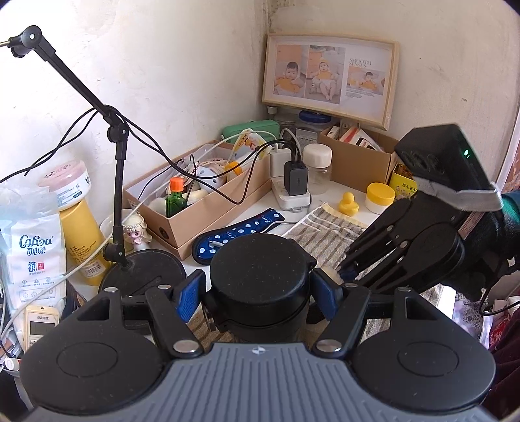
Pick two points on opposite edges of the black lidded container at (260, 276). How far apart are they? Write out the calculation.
True size ~ 5.4 cm
Edge pixels: (210, 279), (309, 298)
Size in pixels = sqrt((309 - 210)**2 + (298 - 279)**2) = 101 px
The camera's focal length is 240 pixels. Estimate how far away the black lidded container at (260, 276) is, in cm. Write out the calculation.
Depth = focal length * true size / size in pixels = 240 * 5.4 / 101 = 12.8 cm
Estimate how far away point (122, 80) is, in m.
0.356
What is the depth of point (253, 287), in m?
0.116
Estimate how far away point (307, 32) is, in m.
0.509
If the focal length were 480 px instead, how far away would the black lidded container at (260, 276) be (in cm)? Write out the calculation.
Depth = focal length * true size / size in pixels = 480 * 5.4 / 101 = 25.7 cm
